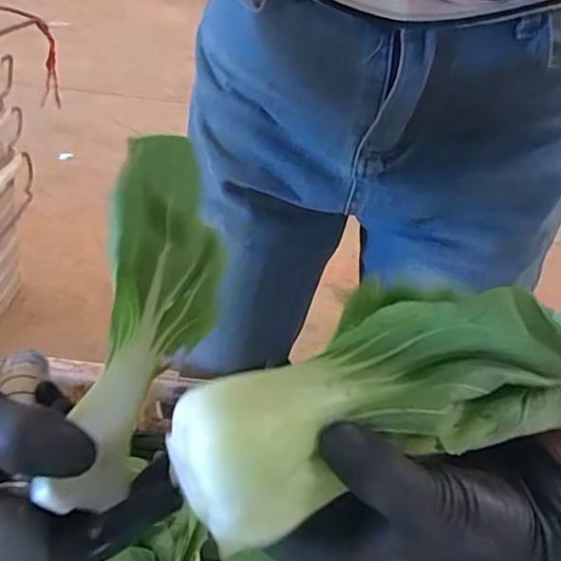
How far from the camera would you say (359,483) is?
0.20 m

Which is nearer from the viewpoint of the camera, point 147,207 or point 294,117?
point 147,207

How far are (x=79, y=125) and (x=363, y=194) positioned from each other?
6.823 feet

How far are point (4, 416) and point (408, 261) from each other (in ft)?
1.29

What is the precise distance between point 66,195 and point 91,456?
194.1 cm

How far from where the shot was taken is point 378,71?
0.37 meters

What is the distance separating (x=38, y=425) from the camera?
19.4 cm

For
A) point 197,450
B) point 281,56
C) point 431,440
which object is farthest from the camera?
point 281,56

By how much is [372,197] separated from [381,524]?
30.8 centimetres

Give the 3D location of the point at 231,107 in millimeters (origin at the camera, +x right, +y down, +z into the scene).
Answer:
(-43, -149, 473)

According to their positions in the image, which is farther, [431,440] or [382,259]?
[382,259]

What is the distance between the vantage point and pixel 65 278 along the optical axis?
1418 mm

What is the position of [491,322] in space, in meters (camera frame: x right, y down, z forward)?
(0.079, 0.015, 0.217)

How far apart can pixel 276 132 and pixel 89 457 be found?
1.107 ft

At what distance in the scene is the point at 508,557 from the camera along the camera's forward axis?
0.724 ft

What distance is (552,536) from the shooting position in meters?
0.23

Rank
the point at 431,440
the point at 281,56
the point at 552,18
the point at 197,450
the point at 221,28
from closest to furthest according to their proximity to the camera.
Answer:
the point at 197,450, the point at 431,440, the point at 552,18, the point at 281,56, the point at 221,28

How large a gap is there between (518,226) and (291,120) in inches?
8.09

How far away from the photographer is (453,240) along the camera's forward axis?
48.3 centimetres

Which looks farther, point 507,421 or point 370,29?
point 370,29

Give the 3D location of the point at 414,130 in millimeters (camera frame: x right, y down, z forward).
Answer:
(99, -112, 413)

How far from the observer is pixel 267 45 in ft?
1.37

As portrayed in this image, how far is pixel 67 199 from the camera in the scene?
1.97 m
